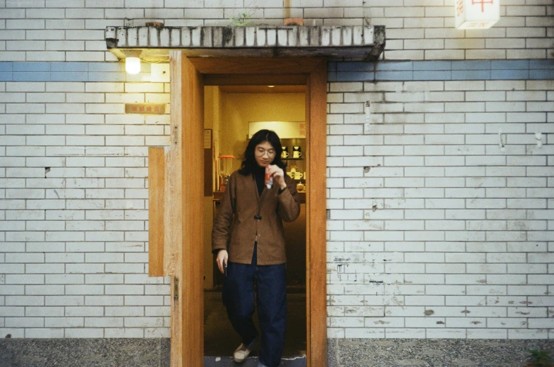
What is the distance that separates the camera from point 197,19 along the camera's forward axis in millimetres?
4520

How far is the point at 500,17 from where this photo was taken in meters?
4.48

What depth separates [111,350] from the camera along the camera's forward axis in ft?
14.7

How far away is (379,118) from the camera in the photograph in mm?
4516

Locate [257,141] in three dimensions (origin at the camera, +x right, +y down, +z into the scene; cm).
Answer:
(-20, -42, 436)

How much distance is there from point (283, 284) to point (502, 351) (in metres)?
2.37

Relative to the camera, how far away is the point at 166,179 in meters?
3.50

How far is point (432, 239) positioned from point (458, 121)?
127cm

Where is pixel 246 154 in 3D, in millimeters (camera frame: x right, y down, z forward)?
(-317, -306, 4496)

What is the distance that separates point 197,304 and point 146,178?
4.62 feet

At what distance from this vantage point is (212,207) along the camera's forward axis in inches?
289

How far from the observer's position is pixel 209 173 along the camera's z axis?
733 cm

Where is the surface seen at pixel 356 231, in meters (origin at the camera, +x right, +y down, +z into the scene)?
(0.82, 0.50, 4.50)

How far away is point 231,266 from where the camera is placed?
4363 mm

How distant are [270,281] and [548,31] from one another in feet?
12.7

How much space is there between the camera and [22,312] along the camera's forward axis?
451 centimetres

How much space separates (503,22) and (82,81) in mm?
4458

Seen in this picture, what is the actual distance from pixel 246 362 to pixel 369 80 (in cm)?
329
